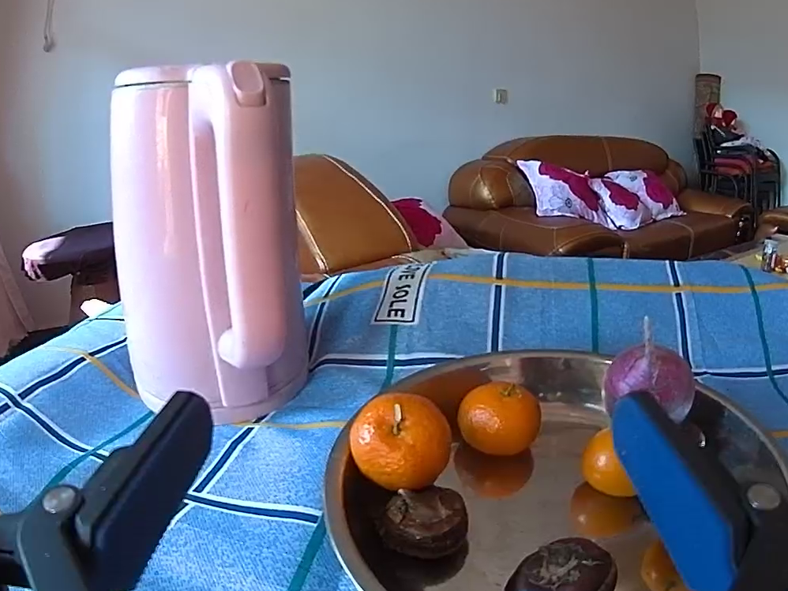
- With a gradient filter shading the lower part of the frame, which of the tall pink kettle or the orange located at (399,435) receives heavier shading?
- The orange.
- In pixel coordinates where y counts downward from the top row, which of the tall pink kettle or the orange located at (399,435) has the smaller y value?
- The tall pink kettle.
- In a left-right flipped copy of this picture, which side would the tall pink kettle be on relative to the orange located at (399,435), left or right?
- Right.
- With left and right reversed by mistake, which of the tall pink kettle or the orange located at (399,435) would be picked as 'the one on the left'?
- The orange.
